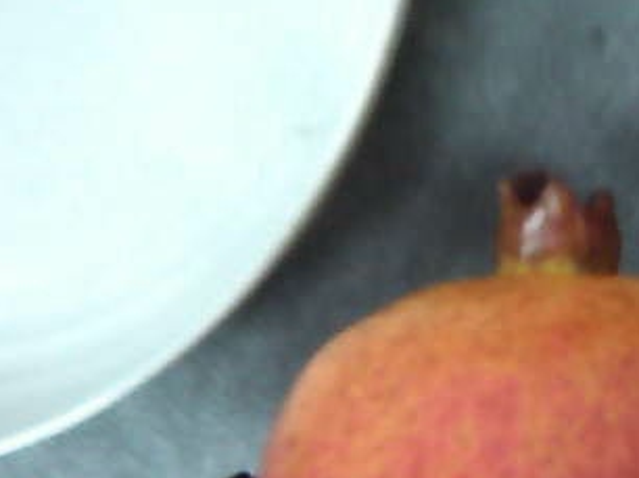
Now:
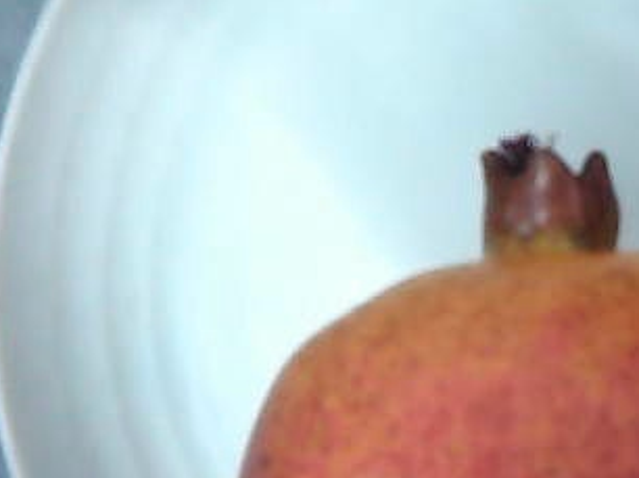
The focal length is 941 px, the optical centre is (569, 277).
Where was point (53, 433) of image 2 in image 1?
out of view
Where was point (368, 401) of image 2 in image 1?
moved
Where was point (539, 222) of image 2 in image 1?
moved
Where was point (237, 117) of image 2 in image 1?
out of view
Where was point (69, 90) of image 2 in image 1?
out of view
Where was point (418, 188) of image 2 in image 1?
out of view
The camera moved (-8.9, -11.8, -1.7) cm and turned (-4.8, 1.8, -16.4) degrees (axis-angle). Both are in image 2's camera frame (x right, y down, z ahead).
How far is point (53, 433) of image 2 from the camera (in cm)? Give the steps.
Match in image 1: out of view, so can't triangulate
Estimated depth ≈ 17.8 cm
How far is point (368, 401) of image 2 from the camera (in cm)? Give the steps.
Match in image 1: it moved, so can't triangulate
Estimated depth ≈ 8.9 cm
